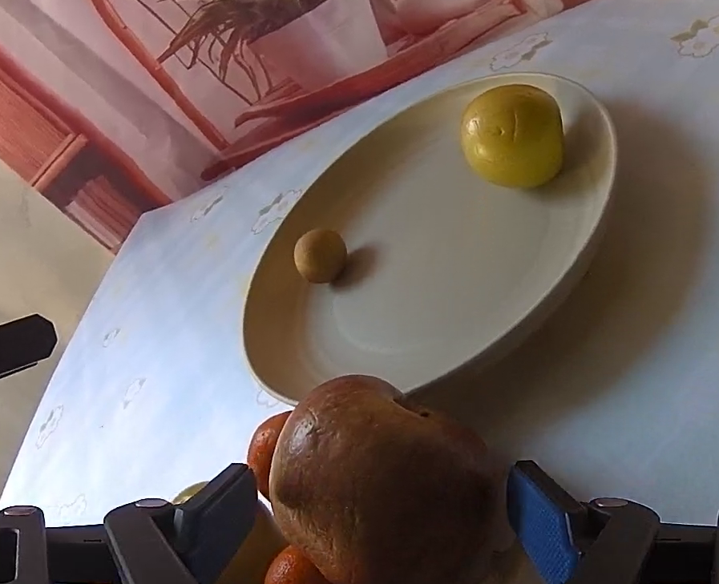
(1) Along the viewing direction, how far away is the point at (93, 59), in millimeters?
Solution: The depth is 611 millimeters.
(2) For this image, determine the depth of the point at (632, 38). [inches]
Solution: The point at (632, 38) sits about 11.5 inches away.
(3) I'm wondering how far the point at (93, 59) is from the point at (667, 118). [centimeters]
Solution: They're about 61.2 centimeters apart.
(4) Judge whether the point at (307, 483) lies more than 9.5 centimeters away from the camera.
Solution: yes
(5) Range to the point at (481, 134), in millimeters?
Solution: The camera is 244 millimeters from the point at (481, 134).
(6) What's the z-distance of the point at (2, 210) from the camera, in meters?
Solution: Approximately 0.946 meters.
